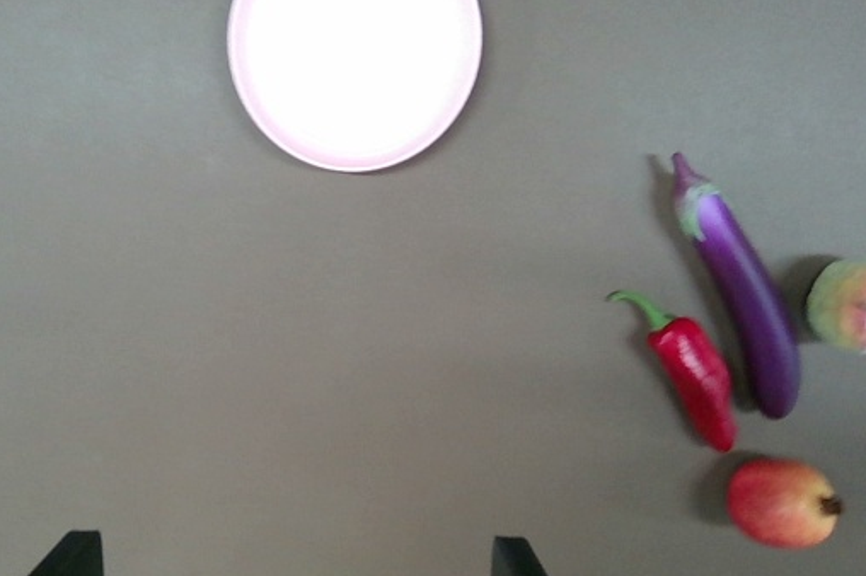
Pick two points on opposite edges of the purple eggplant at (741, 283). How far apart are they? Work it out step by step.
Real span ≈ 22.1 cm
Opposite edges: (693, 170), (793, 406)
Span in the image = √((793 − 693)² + (406 − 170)²) = 256 px
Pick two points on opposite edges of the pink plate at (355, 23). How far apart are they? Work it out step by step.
Real span ≈ 19.9 cm
Opposite edges: (229, 40), (481, 40)
Span in the image = 481 − 229 = 252 px
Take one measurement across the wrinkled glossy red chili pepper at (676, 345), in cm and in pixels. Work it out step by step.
Real span ≈ 14.5 cm
Opposite edges: (645, 297), (735, 433)
Span in the image = √((735 − 645)² + (433 − 297)²) = 163 px
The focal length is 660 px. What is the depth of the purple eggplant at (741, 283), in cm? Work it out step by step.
Distance from the camera = focal length × real span / span in the image = 660 × 22.1 / 256 = 57.0 cm
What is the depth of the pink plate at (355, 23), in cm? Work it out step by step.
Distance from the camera = focal length × real span / span in the image = 660 × 19.9 / 252 = 52.1 cm
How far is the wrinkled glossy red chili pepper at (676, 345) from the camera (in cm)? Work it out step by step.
Distance from the camera = focal length × real span / span in the image = 660 × 14.5 / 163 = 58.7 cm
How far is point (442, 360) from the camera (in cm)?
60.2
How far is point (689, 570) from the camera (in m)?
0.637
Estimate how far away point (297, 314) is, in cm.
60.1
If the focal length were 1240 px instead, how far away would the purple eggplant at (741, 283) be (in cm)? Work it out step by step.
Distance from the camera = focal length × real span / span in the image = 1240 × 22.1 / 256 = 107.0 cm
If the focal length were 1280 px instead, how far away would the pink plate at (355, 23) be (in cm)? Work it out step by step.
Distance from the camera = focal length × real span / span in the image = 1280 × 19.9 / 252 = 101.1 cm
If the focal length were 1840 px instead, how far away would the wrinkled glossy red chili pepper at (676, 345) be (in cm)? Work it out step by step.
Distance from the camera = focal length × real span / span in the image = 1840 × 14.5 / 163 = 163.7 cm
